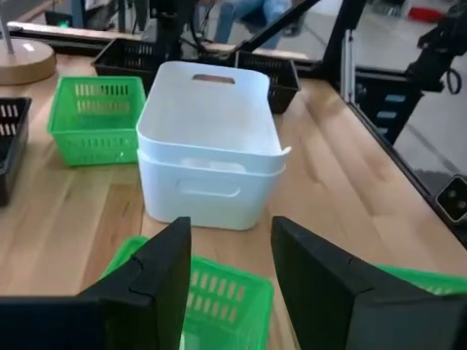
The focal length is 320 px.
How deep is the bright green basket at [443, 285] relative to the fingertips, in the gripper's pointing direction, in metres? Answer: 0.107
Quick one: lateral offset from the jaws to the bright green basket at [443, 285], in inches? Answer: 6.9 right
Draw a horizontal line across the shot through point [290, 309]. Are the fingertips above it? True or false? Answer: True.
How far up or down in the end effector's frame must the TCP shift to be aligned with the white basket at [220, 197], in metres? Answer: 0.062 down
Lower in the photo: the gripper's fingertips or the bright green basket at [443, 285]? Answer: The bright green basket at [443, 285].
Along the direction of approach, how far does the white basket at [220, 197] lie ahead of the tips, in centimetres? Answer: 17.3
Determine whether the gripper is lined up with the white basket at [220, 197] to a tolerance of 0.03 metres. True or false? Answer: False.
